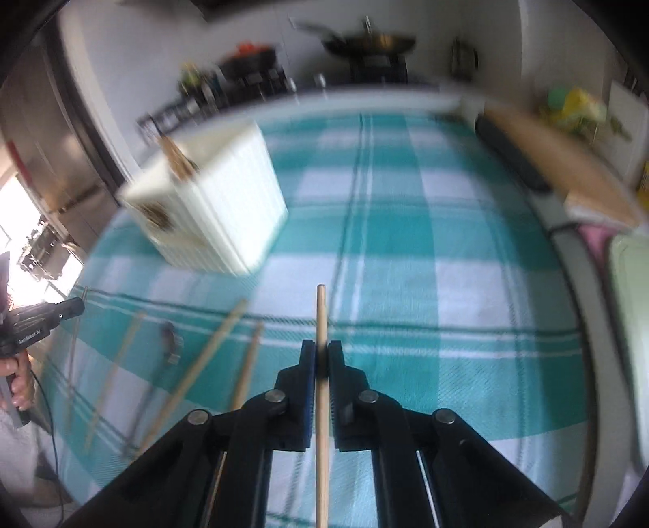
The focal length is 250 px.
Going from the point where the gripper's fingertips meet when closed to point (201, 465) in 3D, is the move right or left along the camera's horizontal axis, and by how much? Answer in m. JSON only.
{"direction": "left", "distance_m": 0.034}

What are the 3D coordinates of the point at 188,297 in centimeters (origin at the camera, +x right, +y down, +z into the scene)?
(-15.5, 2.0, 26.5)

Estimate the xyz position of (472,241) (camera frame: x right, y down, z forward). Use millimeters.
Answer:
(171, -44, 240)

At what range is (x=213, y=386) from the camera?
0.653 ft

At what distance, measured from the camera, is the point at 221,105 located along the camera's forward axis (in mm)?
716

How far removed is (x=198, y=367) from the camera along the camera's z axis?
0.691ft

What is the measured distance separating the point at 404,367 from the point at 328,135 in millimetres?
461

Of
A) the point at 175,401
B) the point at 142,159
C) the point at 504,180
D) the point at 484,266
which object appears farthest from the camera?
the point at 142,159

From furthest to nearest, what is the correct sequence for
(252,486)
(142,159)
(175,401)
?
(142,159)
(175,401)
(252,486)

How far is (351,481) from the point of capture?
0.138 metres

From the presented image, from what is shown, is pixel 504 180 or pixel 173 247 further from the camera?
pixel 504 180

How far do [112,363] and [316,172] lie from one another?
0.410 m

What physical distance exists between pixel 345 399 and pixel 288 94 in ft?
2.595

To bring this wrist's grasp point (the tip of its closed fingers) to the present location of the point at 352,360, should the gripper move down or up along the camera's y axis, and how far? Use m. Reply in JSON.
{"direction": "down", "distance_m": 0.029}

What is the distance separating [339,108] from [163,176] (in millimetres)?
450

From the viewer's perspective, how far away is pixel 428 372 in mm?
176

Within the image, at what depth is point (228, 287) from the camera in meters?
0.264

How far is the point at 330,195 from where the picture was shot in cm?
32.6

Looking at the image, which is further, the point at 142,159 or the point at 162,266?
the point at 142,159

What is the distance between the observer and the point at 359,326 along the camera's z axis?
0.212 m

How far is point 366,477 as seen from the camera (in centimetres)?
13.8

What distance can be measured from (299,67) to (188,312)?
1129mm

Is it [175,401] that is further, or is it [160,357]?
[160,357]

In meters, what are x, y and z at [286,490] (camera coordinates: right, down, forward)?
(-0.026, 0.160, 0.138)

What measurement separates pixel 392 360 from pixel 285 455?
0.379ft

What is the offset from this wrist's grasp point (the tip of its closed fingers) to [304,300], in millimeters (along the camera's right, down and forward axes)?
(-15, -17, 107)

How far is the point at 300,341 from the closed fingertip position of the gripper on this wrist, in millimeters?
88
